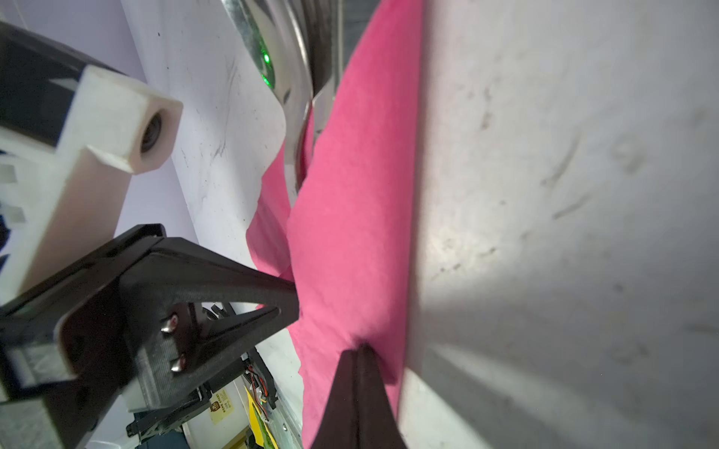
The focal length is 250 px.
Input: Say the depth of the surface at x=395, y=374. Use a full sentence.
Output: The z-distance from the camera to the surface at x=395, y=374 is 93 millimetres.
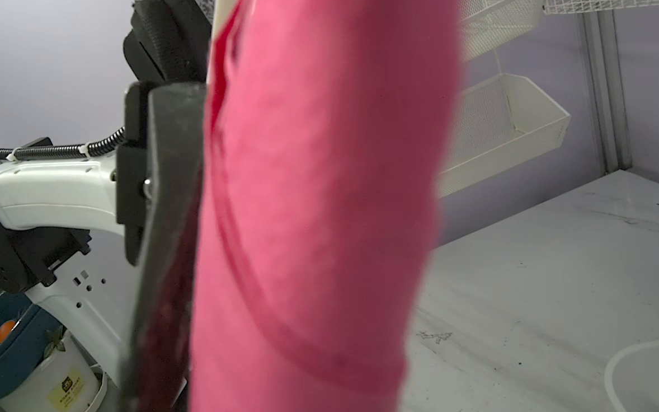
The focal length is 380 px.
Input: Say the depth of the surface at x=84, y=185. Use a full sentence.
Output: The z-distance from the camera to the surface at x=84, y=185 is 267 millimetres.
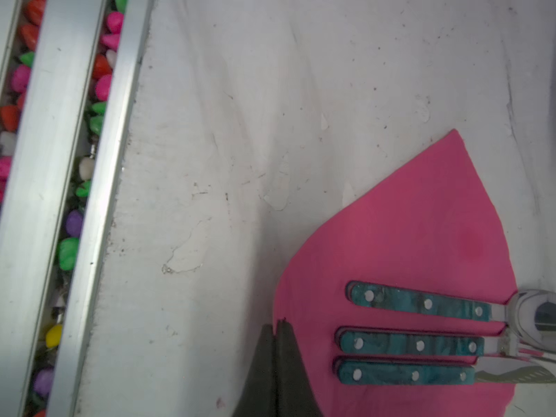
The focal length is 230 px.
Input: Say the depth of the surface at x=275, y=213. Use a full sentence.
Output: The z-distance from the camera to the surface at x=275, y=213 is 133 millimetres.
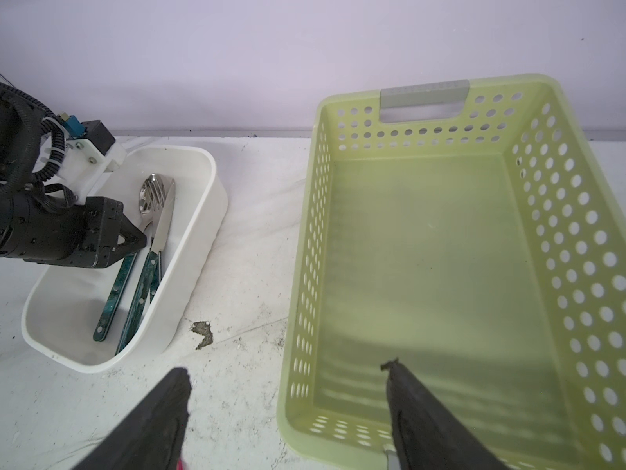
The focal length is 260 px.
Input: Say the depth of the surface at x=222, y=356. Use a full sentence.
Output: The z-distance from the camera to the surface at x=222, y=356 is 266 millimetres.
